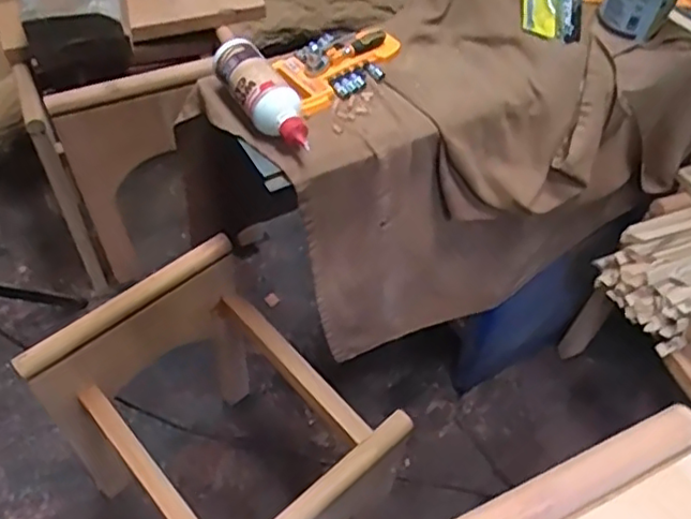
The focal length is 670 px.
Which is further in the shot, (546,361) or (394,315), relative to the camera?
(546,361)

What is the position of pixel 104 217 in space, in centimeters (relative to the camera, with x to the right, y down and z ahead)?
(-59.2, -10.4, 163.9)

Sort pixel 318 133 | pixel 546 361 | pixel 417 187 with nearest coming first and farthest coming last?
pixel 318 133, pixel 417 187, pixel 546 361

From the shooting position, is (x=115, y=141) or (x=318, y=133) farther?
(x=115, y=141)

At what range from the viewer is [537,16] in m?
1.100

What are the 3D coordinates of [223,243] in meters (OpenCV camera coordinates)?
(-0.212, -0.027, 1.159)

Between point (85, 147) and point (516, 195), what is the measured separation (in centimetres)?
91.4

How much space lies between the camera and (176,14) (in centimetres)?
154.1

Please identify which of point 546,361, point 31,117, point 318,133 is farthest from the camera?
point 546,361

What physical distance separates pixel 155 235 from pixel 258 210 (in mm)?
593

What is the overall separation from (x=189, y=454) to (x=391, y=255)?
69.3cm

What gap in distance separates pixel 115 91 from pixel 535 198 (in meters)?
0.840

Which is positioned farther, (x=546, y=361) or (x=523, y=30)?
(x=546, y=361)

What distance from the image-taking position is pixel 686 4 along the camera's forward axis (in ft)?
4.063

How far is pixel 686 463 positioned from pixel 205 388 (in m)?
1.272

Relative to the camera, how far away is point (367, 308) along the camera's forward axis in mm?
1313

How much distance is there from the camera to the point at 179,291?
113.2 cm

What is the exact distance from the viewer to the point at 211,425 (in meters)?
1.539

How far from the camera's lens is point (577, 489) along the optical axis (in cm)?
50.7

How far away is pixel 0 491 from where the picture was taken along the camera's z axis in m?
1.430

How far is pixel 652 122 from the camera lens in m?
1.278

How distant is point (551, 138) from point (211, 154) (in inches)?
22.17

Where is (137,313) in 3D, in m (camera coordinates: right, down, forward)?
(-0.341, 0.089, 1.094)
